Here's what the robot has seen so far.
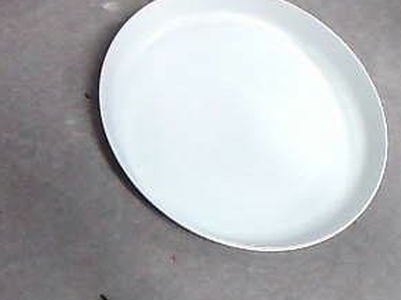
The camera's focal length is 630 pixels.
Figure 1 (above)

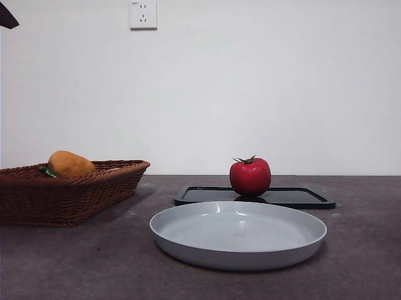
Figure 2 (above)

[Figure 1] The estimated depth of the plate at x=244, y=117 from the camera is 0.413 m.
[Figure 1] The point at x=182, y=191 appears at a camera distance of 0.378 m.
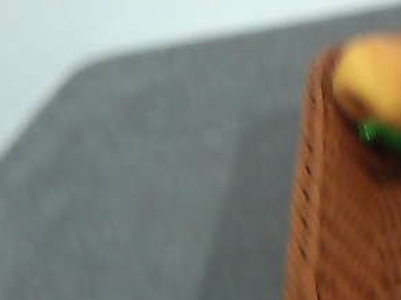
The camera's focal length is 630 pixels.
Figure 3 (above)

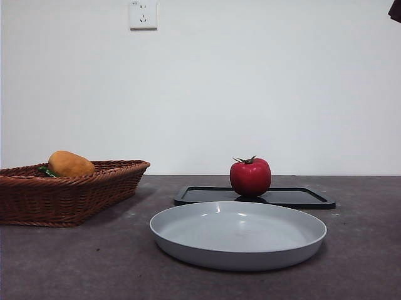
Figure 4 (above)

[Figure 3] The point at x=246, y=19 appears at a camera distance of 0.736 m.
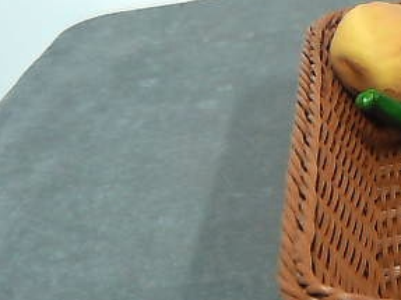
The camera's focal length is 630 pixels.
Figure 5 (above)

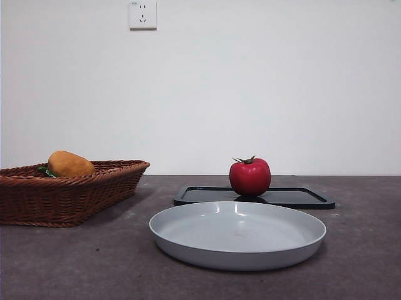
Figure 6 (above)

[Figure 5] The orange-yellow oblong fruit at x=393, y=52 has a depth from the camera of 0.336 m.
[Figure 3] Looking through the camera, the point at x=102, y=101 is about 0.642 m away.
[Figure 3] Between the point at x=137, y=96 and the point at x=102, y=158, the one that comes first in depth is the point at x=102, y=158.
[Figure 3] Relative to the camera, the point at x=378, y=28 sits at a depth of 0.641 m.
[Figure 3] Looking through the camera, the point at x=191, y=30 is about 0.749 m away.
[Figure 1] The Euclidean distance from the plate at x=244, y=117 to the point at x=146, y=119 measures 0.064 m.
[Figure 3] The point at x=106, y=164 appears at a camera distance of 0.508 m.
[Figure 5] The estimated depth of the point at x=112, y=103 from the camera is 0.538 m.
